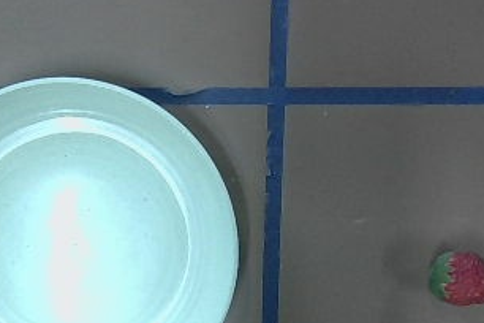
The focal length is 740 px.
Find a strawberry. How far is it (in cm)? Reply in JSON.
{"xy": [462, 281], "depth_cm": 41.4}
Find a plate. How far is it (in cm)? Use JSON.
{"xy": [73, 249], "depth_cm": 44.4}
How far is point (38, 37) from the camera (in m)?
0.427
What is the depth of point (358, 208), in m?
0.435
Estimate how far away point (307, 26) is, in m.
0.417
